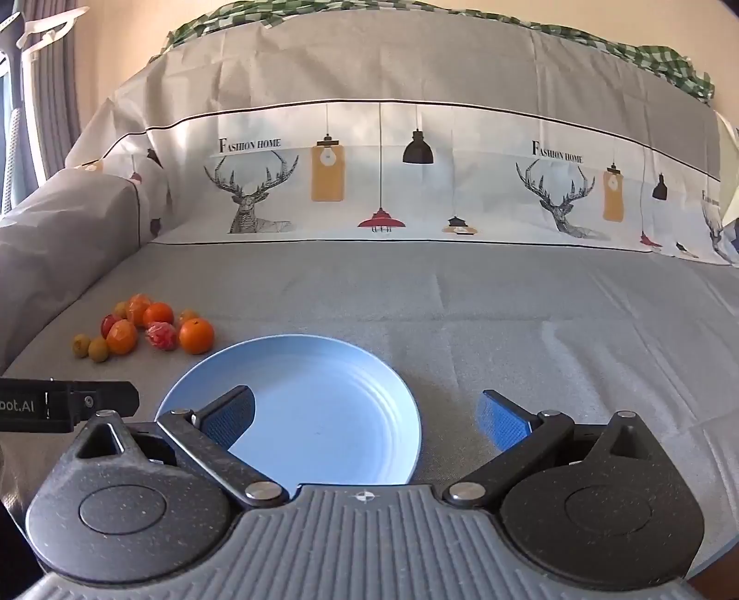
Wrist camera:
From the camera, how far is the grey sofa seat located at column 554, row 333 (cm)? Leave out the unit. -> 35.0
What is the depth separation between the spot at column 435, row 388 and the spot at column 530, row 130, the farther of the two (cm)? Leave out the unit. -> 26.6
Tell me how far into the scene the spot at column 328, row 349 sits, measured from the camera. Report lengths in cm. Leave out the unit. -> 30.5
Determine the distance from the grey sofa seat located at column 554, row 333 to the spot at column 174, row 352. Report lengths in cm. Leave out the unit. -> 41.7
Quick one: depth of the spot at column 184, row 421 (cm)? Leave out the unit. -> 8.2
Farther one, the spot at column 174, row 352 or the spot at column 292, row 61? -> spot at column 292, row 61
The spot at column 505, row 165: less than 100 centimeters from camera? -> Yes
